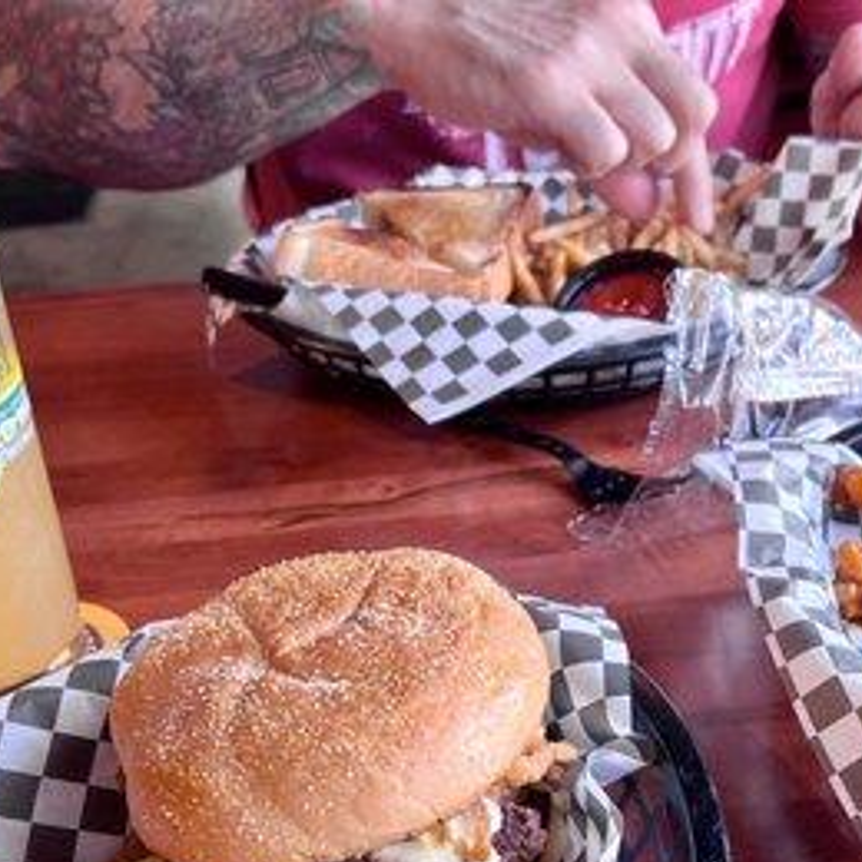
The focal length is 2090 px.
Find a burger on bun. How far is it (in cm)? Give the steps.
Position in the image: (339, 750)
Edges: (127, 800), (545, 704)
Apparent span = √((545 - 127)² + (800 - 704)²) = 429 px
Physical span ≈ 11.5 cm
Distance = focal length · physical span / apparent span = 2090 · 11.5 / 429 = 56.0 cm
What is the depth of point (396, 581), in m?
0.592
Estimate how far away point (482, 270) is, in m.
0.811
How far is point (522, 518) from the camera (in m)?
0.726
